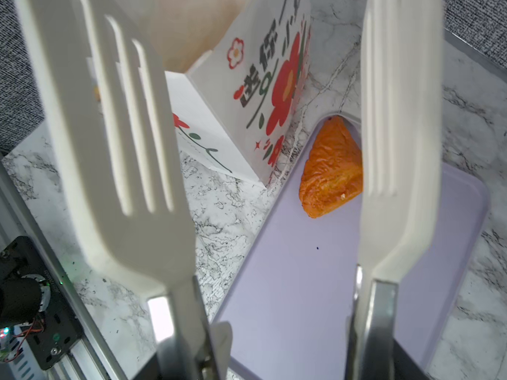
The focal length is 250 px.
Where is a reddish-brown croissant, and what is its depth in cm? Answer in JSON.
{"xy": [332, 172], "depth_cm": 34.3}
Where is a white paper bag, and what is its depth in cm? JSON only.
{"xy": [268, 60], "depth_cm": 20.1}
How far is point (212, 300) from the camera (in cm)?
36.9
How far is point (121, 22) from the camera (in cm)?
7.6
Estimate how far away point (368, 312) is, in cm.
6.0
